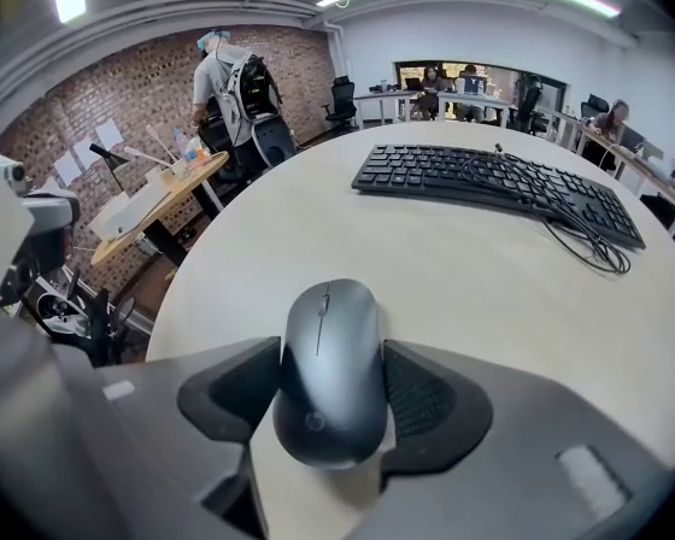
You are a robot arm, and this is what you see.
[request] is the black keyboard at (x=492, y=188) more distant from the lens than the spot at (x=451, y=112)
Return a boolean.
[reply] False
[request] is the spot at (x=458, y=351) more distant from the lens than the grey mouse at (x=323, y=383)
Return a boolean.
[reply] True
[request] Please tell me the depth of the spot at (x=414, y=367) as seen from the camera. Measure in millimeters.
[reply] 68 mm or so.
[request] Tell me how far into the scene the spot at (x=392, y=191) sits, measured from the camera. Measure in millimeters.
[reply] Maybe 199 mm.
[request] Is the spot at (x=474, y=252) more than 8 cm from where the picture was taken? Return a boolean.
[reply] True
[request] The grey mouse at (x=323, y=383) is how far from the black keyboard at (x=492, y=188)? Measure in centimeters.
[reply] Just about 23.6 cm.
